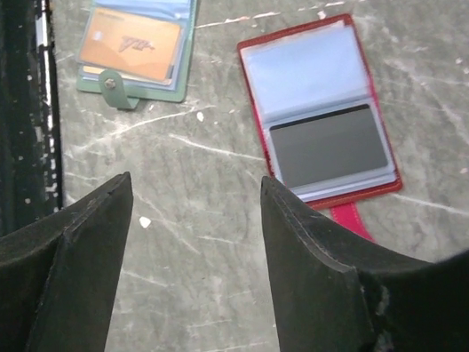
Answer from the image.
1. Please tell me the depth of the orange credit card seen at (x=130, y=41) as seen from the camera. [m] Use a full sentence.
The estimated depth of the orange credit card seen at (x=130, y=41) from the camera is 0.356 metres.
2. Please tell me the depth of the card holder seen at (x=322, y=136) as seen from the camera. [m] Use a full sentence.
The estimated depth of the card holder seen at (x=322, y=136) from the camera is 0.319 metres.
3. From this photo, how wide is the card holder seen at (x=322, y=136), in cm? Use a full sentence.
The card holder seen at (x=322, y=136) has a width of 10.1 centimetres.
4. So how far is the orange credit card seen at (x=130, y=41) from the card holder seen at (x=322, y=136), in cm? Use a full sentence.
The segment joining the orange credit card seen at (x=130, y=41) and the card holder seen at (x=322, y=136) has a length of 19.2 centimetres.
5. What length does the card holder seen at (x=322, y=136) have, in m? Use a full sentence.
Measured end to end, the card holder seen at (x=322, y=136) is approximately 0.156 metres.
